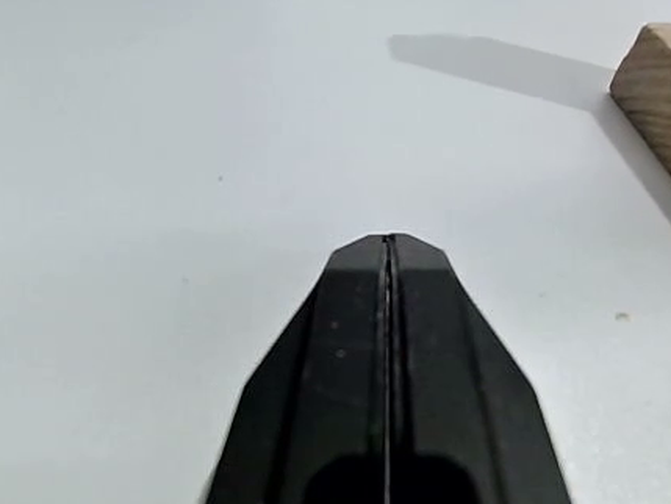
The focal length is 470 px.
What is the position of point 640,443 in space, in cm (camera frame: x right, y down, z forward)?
(5.8, 3.6, 8.6)

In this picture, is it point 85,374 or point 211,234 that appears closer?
point 85,374

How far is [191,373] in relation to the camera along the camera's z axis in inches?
3.85

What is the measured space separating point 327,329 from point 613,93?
159 mm

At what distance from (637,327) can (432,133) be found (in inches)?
3.25

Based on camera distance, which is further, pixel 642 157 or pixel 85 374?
pixel 642 157

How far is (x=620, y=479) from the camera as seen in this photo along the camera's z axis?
0.082m

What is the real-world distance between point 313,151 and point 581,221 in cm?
8.0

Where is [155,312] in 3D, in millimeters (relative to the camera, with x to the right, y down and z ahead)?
(-38, 13, 108)

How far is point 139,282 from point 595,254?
0.110 meters

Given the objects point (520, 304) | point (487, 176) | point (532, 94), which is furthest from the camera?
point (532, 94)

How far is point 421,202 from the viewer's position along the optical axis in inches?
4.99

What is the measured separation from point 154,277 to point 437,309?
0.070 m

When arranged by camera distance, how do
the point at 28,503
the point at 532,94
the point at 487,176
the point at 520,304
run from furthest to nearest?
1. the point at 532,94
2. the point at 487,176
3. the point at 520,304
4. the point at 28,503

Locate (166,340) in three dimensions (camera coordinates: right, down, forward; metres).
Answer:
(-0.034, 0.018, 0.103)

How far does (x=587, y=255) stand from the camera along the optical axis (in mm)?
114

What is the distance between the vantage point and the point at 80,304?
0.110 meters

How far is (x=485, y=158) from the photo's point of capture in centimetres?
14.0

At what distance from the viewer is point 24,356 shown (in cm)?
10.1

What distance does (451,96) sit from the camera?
6.46 inches

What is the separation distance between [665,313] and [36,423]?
0.427 feet

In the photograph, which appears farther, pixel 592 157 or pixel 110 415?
pixel 592 157

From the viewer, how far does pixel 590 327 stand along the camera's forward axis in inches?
4.01
